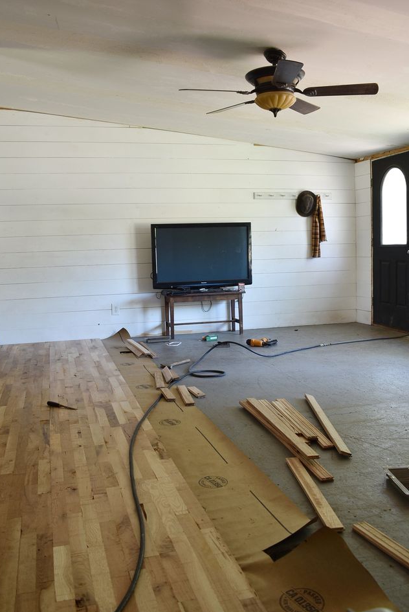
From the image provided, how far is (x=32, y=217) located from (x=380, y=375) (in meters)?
4.90

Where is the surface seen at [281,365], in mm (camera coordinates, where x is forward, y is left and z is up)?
(5576, -823, -634)

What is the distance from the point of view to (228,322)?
788cm

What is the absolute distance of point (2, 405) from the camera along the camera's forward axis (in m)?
4.26

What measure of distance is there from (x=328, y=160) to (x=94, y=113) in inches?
141

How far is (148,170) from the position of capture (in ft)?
24.6

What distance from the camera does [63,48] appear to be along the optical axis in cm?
466

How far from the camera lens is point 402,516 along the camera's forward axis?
2.46m

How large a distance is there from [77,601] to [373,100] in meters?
5.11

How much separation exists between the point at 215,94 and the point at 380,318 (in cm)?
423

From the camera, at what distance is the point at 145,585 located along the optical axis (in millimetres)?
1900

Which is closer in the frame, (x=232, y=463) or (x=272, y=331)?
(x=232, y=463)

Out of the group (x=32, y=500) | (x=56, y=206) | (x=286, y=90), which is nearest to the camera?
(x=32, y=500)

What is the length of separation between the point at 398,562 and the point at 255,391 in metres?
2.54

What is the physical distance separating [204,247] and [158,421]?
4.01 m

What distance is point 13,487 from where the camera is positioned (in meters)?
2.74

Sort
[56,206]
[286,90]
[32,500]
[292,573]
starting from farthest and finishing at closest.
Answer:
1. [56,206]
2. [286,90]
3. [32,500]
4. [292,573]

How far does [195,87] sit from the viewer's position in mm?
5408

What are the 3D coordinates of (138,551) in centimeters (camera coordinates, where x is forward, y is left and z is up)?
(213, 27, -101)

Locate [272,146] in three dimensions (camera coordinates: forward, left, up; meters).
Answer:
(7.86, -1.02, 2.38)

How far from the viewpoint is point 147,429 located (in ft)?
11.9

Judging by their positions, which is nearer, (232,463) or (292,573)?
(292,573)

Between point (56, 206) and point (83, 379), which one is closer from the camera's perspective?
point (83, 379)
